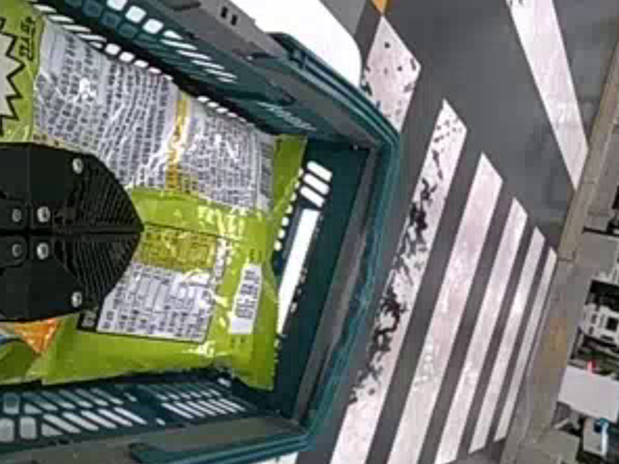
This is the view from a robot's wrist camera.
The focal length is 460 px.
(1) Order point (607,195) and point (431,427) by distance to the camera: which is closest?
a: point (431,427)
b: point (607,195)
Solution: a: point (431,427)
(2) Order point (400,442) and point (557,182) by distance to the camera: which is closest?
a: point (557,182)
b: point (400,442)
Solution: b: point (400,442)
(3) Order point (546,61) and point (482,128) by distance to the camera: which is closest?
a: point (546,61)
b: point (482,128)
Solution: b: point (482,128)
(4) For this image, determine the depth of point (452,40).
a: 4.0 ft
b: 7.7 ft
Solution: b: 7.7 ft
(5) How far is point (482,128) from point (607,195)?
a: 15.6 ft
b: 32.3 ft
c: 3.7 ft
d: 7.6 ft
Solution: a: 15.6 ft
